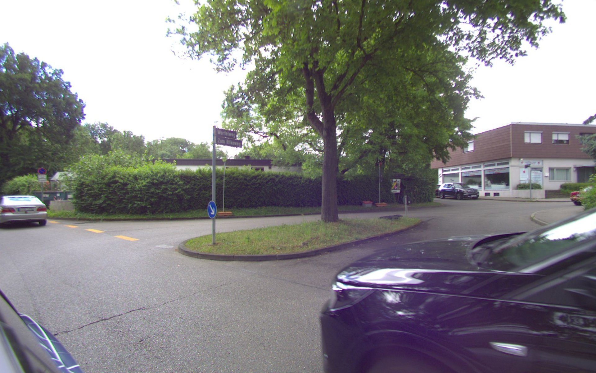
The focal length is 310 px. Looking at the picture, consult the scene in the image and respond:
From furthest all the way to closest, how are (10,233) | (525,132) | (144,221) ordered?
1. (525,132)
2. (144,221)
3. (10,233)

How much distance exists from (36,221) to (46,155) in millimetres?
30180

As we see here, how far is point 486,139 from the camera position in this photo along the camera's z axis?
33132 mm

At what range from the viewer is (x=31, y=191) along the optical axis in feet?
81.4

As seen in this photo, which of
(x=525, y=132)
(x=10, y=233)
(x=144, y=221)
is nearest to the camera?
(x=10, y=233)

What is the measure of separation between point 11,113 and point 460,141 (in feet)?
165

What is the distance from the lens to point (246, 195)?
19.0m

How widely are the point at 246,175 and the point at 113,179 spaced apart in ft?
24.1

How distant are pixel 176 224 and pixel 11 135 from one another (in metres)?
38.8

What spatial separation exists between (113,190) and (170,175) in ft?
10.5

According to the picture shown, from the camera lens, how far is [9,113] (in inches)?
1485

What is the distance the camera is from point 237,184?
61.0 feet

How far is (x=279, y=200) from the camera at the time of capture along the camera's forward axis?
19895mm

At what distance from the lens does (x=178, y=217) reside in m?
16.9

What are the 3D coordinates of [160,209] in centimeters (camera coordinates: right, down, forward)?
(-741, 133, 1723)

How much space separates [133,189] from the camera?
1675 centimetres

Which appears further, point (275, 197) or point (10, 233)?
point (275, 197)

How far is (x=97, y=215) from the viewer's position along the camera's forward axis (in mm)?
17059

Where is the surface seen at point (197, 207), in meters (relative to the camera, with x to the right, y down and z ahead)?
(-5.60, 1.23, 18.12)

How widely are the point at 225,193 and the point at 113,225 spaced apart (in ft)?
19.8

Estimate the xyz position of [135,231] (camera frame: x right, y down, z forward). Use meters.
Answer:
(-6.05, 1.69, 11.86)

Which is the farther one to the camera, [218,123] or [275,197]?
[218,123]

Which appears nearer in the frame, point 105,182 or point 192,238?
point 192,238
